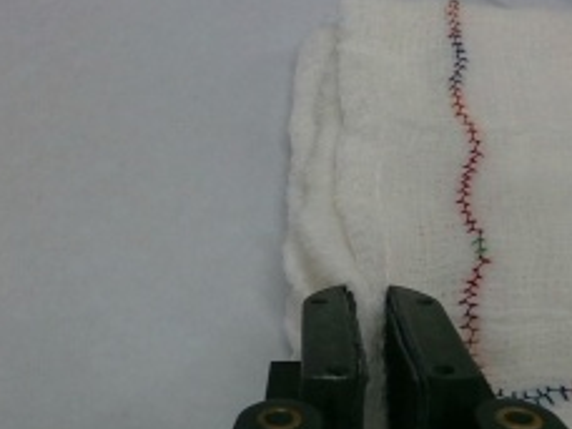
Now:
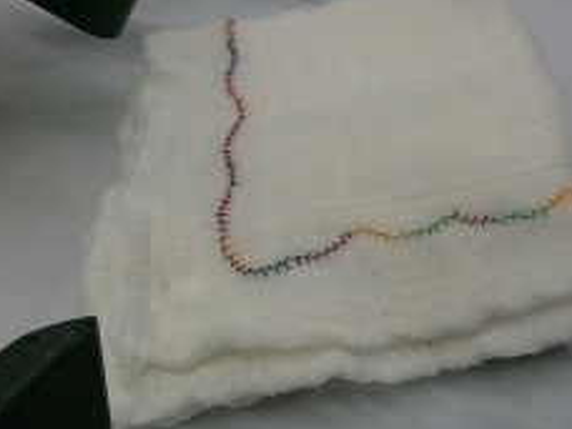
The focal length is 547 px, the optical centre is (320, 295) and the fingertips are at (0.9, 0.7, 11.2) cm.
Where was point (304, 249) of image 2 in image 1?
out of view
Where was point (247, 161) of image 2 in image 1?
[493, 226]
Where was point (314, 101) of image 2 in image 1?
[570, 157]
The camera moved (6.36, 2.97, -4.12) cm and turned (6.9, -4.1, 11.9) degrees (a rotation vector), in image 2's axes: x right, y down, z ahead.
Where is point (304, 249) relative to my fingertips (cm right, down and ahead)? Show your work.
In image 1: out of view, so can't triangulate
Estimated depth ≈ 14.0 cm
Right of the camera = (x − centre x) × depth / focal length = (304 − 320) × 14.0 / 547 = -0.4 cm
Down from the camera = (y − centre y) × depth / focal length = (249 − 295) × 14.0 / 547 = -1.2 cm
Offset = (right, down, depth) − fingertips = (-0.4, -1.2, 14.0) − (0.9, 0.7, 11.2) = (-1.3, -1.9, 2.8) cm
Would closing now pinch that exact spot? no
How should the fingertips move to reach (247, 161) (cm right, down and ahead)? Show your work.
In image 1: (493, 226)
Lens distortion: small
Corrected for the turn = (493, 226) rotated by (-6.9, 4.1, -11.9) degrees = (523, 252)
Disparity in x = 523 − 247 = 276 px
Pixels from centre = 523 − 320 = 203 px
Depth = (focal length × move right − pixels from centre × move ahead) / disparity = (547 × 6.36 − 203 × (-4.12)) / 276 = (3478.92 − (-836.36)) / 276 = 4315.28 / 276 = 15.6 cm
Right of the camera = (x − centre x) × depth / focal length = (247 − 320) × 15.6 / 547 = -2.1 cm
Down from the camera = (y − centre y) × depth / focal length = (161 − 295) × 15.6 / 547 = -3.8 cm
Offset = (right, down, depth) − fingertips = (-2.1, -3.8, 15.6) − (0.9, 0.7, 11.2) = (-3.0, -4.5, 4.4) cm
Would closing now pinch that exact spot? no
